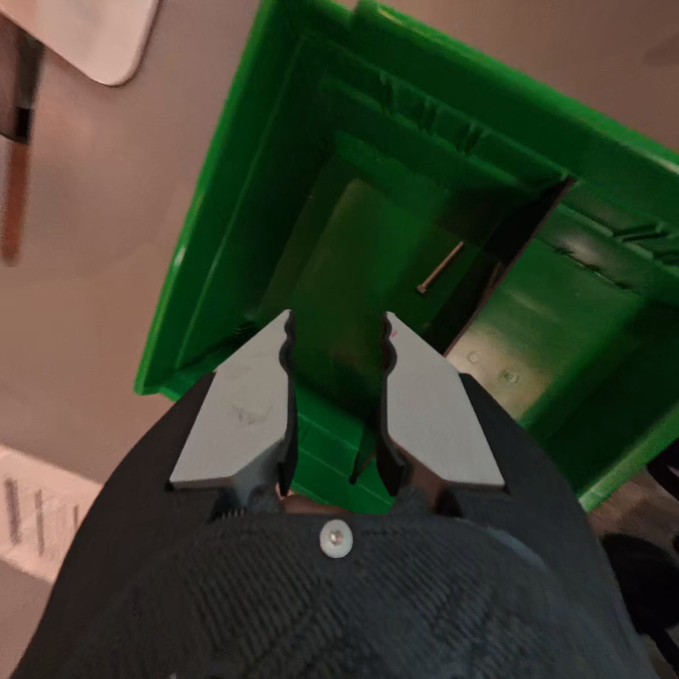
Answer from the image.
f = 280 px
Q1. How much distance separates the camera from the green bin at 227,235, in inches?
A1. 6.4 in.

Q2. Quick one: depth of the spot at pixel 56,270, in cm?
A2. 28.1 cm.

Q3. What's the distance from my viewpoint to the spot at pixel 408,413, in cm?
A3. 7.9 cm.

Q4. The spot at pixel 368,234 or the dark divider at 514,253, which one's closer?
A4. The dark divider at 514,253.

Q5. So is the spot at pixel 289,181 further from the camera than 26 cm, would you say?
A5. No.

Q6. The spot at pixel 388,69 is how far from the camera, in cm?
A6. 12.5 cm.

